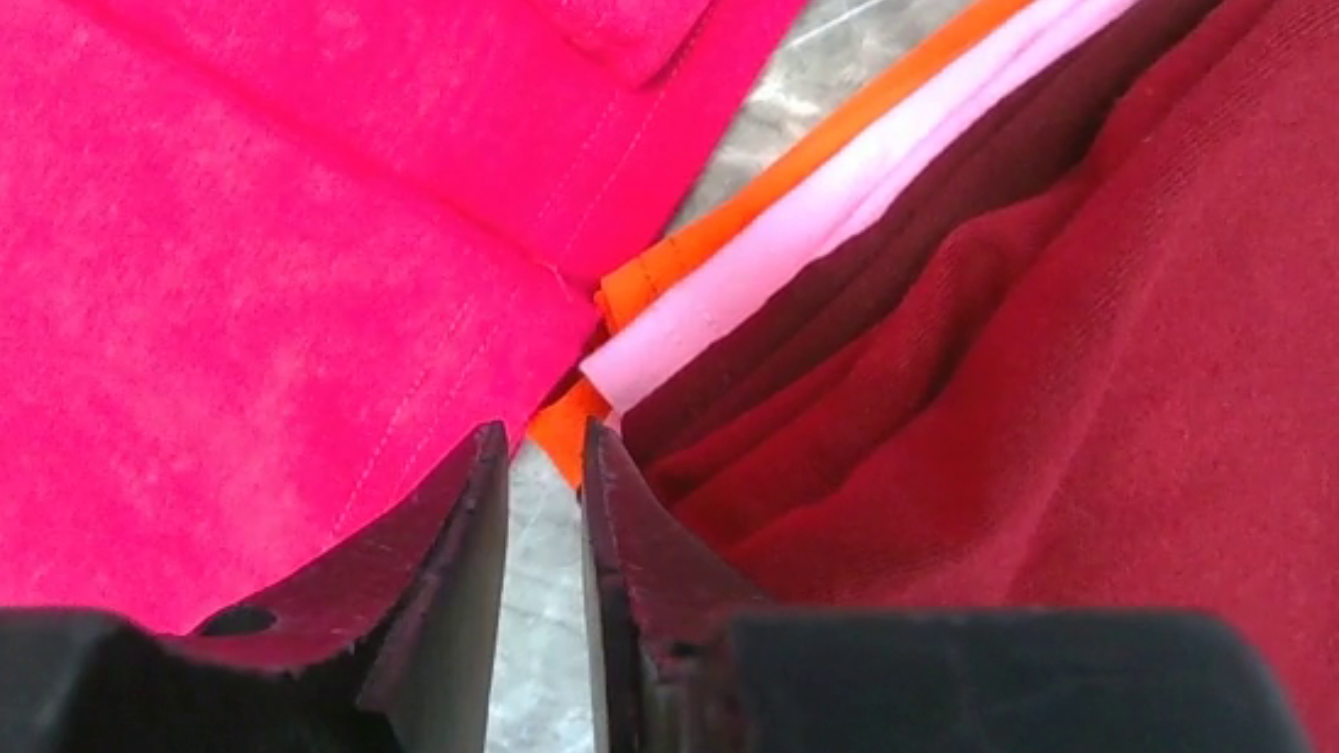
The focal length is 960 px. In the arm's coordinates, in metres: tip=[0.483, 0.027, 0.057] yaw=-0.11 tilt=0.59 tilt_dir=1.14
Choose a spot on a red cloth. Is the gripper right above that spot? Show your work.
Red cloth: at (1120, 441)
Going straight down, the gripper lands at: (511, 367)
Offset right in the image ≈ 0.063 m
Offset up in the image ≈ 0.015 m, ignoring height (the point only appears below the landing spot because of the viewpoint)
Image right, in the arm's axes = (cos(yaw), sin(yaw)) = (cos(-0.11), sin(-0.11)) = (0.994, -0.110)
Image up, in the arm's axes = (-sin(yaw), cos(yaw)) = (0.110, 0.994)
Move = offset right × image right + offset up × image up = 0.063 × (0.994, -0.110) + 0.015 × (0.110, 0.994) = (0.064, 0.008) m
Goal = tip + move = (0.483, 0.027) + (0.064, 0.008) = (0.547, 0.035) m
Length of the move = √(0.064² + 0.008²) = 0.064 m
Lined up (within 0.02 m)? 0.064 ≥ 0.02, so no
